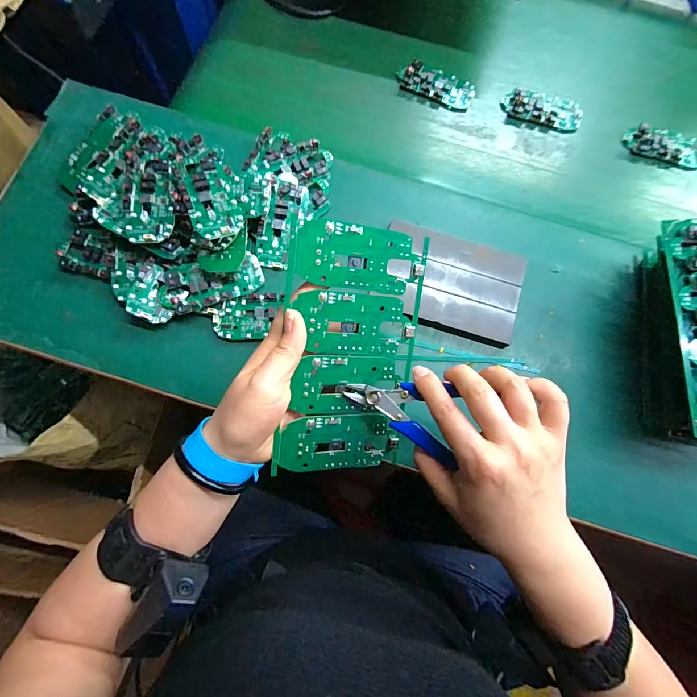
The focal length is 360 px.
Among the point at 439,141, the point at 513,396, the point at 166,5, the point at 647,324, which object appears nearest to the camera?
the point at 513,396

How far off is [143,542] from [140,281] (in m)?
0.227

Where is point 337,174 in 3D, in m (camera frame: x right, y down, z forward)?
(-0.012, -0.193, 0.398)

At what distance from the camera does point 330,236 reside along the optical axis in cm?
24.9

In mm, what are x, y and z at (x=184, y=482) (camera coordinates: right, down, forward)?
(-114, 93, 249)

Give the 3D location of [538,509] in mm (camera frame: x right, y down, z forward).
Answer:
(118, 100, 223)

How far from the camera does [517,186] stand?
0.418 metres

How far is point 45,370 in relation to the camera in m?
0.565

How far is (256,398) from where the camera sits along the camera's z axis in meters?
0.229

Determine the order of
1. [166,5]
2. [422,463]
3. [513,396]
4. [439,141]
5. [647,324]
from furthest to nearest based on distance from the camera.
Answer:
[166,5], [439,141], [647,324], [422,463], [513,396]

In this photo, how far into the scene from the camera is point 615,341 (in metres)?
0.363

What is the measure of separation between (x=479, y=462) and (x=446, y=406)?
4.1 centimetres

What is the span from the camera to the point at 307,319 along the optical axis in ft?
0.841

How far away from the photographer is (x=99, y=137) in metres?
0.378

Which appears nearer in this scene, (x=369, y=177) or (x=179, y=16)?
(x=369, y=177)

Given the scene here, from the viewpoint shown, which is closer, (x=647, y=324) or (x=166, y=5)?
(x=647, y=324)

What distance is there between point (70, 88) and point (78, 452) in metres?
0.455

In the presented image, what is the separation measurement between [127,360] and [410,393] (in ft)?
0.879

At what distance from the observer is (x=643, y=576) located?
999 mm

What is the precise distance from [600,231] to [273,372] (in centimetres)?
40.4

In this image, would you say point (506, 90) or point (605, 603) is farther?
point (506, 90)

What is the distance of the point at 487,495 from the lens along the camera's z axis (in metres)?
0.219

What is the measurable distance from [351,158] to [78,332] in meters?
0.338
